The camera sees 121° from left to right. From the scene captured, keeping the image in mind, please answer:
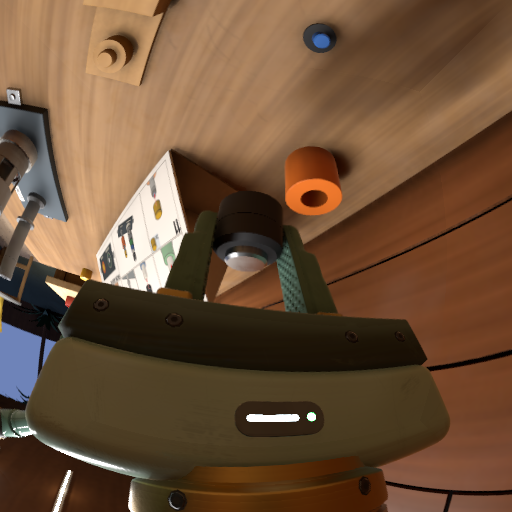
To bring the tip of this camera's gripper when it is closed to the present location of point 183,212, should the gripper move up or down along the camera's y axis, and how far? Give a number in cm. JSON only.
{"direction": "up", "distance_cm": 2.8}

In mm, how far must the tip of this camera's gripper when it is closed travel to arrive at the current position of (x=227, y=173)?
154

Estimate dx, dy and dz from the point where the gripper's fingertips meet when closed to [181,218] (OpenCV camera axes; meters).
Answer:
(-0.070, -0.023, 0.083)

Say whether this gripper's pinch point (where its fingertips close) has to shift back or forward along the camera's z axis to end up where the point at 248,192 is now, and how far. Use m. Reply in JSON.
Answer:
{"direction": "back", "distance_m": 0.020}

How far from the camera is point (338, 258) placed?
14.13 inches

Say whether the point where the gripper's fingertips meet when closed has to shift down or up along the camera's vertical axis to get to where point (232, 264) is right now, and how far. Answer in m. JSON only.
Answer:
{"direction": "down", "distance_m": 0.020}

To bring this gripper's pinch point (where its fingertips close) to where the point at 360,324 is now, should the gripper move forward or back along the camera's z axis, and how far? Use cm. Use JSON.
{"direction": "back", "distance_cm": 8.1}

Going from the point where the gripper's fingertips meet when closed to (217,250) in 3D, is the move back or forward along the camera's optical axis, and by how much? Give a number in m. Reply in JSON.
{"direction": "back", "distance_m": 0.019}

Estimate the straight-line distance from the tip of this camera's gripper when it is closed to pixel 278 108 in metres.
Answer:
0.130

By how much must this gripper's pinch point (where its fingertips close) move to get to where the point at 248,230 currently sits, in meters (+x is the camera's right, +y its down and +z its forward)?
(0.002, 0.002, -0.031)

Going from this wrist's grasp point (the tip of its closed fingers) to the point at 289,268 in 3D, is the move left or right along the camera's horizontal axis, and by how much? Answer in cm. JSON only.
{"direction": "right", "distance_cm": 2.2}

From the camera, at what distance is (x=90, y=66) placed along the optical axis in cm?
13.4

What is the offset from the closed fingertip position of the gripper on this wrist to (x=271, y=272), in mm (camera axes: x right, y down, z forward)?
(39, 51, 376)

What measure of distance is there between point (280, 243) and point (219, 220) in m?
0.036

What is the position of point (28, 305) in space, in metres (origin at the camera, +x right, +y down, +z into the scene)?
(-13.350, 2.905, 9.595)

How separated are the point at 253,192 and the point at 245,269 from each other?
0.145 feet

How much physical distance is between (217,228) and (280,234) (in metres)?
0.035

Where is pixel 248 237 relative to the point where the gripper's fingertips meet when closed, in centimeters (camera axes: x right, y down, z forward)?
(0.2, 0.6, -3.1)

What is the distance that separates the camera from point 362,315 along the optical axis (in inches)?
11.38

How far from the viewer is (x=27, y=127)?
0.169 metres
